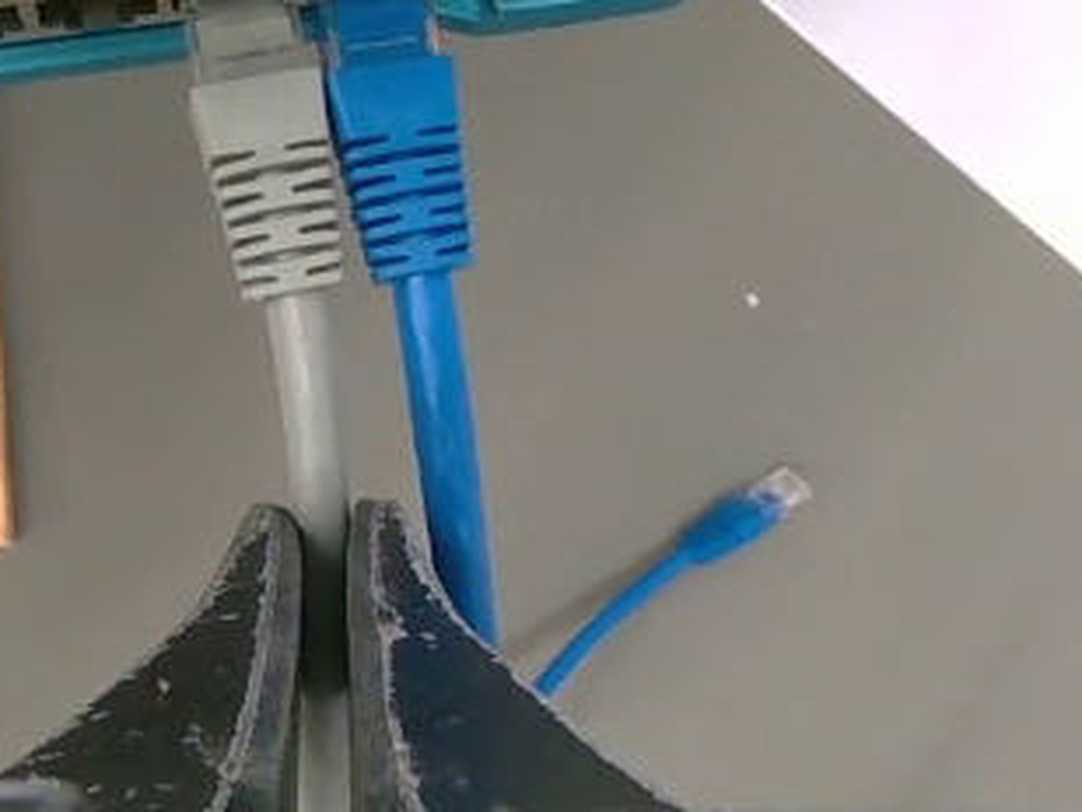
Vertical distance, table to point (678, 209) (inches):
0.0
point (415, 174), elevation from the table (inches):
11.1
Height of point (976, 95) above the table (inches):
0.6
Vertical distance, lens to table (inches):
16.3
